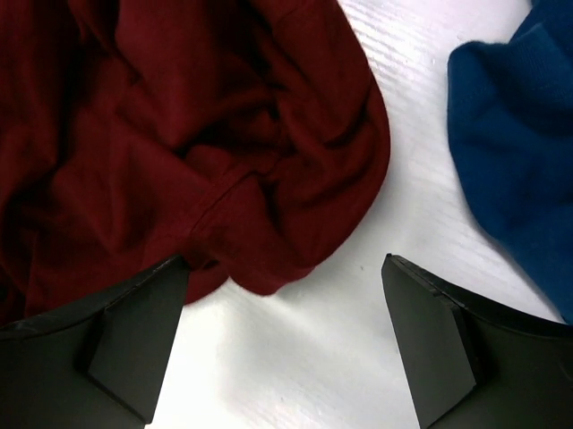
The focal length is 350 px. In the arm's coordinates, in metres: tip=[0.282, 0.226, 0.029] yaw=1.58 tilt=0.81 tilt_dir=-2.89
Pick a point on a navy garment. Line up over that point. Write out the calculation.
Navy garment: at (510, 103)
Where the gripper would land: (283, 262)
Offset right in the picture ≈ 0.088 m
Offset up in the picture ≈ 0.063 m
Picture right, in the arm's axes = (cos(yaw), sin(yaw)) = (cos(1.58), sin(1.58)) = (-0.009, 1.000)
Picture up, in the arm's axes = (-sin(yaw), cos(yaw)) = (-1.000, -0.009)
Move = offset right × picture right + offset up × picture up = 0.088 × (-0.009, 1.000) + 0.063 × (-1.000, -0.009) = (-0.064, 0.087) m
New position = tip + move = (0.282, 0.226) + (-0.064, 0.087) = (0.218, 0.313) m
Distance to move = √((-0.064)² + 0.087²) = 0.108 m
Already lined up (within 0.02 m)? 0.108 ≥ 0.02, so no
